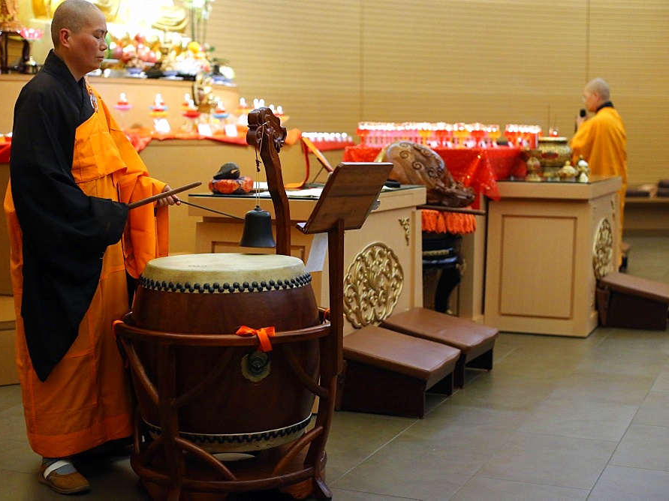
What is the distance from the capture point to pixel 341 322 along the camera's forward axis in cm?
261

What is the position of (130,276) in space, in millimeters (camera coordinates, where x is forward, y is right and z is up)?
(2942, -664, -84)

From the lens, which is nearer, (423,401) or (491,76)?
(423,401)

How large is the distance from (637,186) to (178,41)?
5752 mm

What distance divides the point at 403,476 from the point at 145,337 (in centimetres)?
101

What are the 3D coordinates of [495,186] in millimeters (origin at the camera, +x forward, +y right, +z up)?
(5026, 893, 357)

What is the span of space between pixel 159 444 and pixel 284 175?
450 cm

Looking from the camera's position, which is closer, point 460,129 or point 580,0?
point 460,129

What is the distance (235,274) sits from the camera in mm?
2442

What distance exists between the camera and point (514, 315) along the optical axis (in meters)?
5.27

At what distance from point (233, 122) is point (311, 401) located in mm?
4613

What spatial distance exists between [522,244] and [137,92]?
3.09 meters

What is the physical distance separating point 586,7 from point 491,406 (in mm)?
7939

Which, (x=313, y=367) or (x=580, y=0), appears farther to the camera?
(x=580, y=0)

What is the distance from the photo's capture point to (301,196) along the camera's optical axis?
3576 mm

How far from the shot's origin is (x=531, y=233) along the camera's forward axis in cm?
517

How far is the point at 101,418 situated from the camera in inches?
111

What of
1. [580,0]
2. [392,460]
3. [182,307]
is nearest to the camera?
[182,307]

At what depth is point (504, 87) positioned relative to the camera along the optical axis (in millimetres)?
10591

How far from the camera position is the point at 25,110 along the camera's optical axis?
8.51ft

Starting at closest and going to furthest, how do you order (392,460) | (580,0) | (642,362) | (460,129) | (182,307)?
(182,307), (392,460), (642,362), (460,129), (580,0)

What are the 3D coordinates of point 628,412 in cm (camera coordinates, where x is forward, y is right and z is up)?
(366, 119, -66)

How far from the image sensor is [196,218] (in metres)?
5.58
